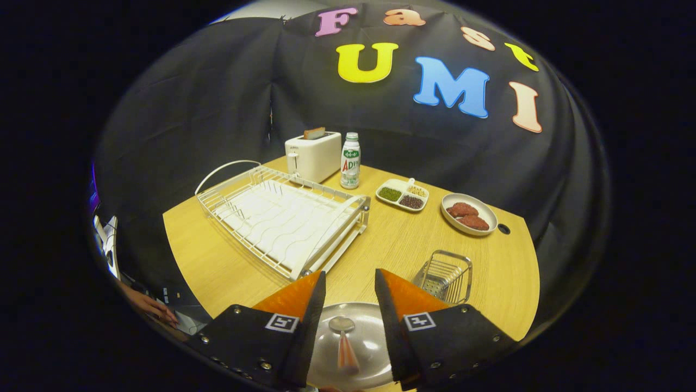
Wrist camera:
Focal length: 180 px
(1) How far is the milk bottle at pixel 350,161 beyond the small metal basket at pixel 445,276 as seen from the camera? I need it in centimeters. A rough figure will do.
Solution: 23
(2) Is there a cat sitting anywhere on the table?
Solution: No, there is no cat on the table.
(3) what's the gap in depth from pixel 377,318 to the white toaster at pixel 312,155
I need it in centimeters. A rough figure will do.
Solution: 28
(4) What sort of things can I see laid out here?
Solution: Toaster, bottle, dish rack, divided dish, plate of food, wire basket, metal bowl, colorful letters
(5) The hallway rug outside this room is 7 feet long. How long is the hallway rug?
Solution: The hallway rug is 7 feet long.
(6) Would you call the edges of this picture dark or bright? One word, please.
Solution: Dark
